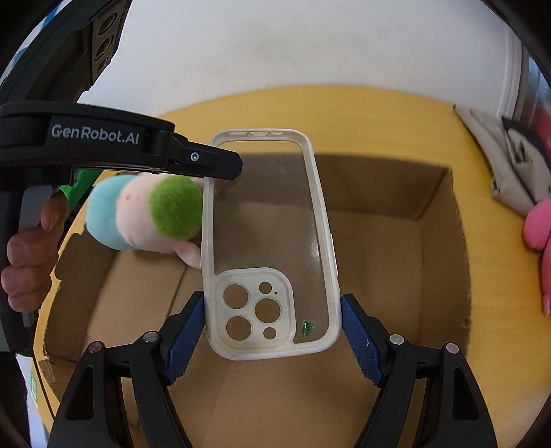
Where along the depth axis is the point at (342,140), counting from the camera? approximately 31.0 cm
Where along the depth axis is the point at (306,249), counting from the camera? approximately 13.2 cm
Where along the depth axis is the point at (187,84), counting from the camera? approximately 53.7 cm
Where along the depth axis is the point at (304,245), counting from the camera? approximately 13.4 cm
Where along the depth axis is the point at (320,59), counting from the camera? approximately 40.3 cm
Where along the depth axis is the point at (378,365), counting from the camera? approximately 6.1 cm
